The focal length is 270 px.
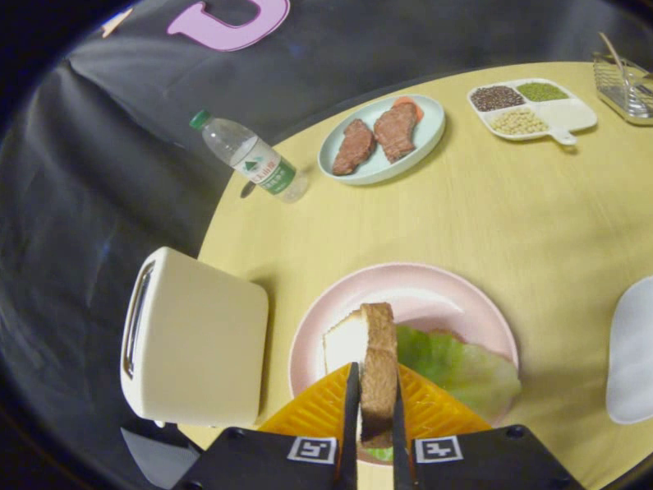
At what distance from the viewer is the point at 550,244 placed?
17.5cm

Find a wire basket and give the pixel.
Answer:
(627, 86)

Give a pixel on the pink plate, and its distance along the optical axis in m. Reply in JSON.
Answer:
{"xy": [422, 291], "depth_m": 0.217}

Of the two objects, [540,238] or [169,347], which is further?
[169,347]

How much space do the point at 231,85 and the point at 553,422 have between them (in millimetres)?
956

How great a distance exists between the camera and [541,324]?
15.1cm

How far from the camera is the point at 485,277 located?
0.203 metres

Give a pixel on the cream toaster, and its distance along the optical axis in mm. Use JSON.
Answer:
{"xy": [197, 337], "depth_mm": 243}

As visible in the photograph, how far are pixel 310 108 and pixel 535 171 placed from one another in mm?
630

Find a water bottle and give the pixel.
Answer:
(250, 157)

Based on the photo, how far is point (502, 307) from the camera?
0.180 meters

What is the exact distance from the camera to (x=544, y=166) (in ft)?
0.687

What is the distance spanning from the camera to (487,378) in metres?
0.140

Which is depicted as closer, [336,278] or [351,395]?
[351,395]

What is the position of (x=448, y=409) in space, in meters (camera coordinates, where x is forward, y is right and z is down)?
(0.079, 0.045, 0.075)

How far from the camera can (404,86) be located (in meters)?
0.545

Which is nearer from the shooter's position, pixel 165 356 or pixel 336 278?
pixel 165 356

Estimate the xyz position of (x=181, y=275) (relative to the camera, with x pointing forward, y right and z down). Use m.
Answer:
(0.252, -0.155, 0.033)

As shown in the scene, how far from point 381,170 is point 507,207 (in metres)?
0.160

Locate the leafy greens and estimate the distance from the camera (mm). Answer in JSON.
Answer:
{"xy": [460, 364], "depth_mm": 158}

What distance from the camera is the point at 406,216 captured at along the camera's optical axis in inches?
11.55

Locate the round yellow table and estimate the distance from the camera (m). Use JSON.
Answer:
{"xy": [545, 218], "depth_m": 0.188}

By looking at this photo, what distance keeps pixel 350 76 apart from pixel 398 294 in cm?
63.1
